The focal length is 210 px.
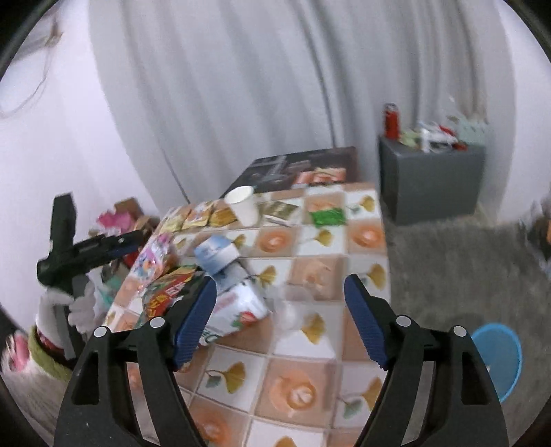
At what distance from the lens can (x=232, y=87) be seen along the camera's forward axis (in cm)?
94.4

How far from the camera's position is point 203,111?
41.23 inches

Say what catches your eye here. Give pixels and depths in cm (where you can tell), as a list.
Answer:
- grey cabinet (430,182): 79.9 cm
- blue trash bin (499,358)
- white pack (238,306): 26.9 cm

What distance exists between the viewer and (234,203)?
0.468 metres

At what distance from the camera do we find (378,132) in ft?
3.157

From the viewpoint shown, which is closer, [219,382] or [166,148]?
[219,382]

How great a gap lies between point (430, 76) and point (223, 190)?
1.484m

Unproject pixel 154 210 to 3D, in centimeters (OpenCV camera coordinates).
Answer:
(-83.9, -10.4, 120.7)

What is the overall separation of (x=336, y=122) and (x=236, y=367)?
1.003 m

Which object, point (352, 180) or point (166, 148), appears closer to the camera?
point (352, 180)

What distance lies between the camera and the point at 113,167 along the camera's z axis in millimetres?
999

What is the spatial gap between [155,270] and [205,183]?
0.989 metres

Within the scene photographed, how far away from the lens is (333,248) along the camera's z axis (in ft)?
1.273

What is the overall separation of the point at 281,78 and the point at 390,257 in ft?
3.377

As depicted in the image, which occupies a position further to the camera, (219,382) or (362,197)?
(362,197)

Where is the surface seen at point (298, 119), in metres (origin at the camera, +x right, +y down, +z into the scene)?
(0.088, -0.569, 1.030)

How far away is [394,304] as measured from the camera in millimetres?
694

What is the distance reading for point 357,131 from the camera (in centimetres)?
95.8
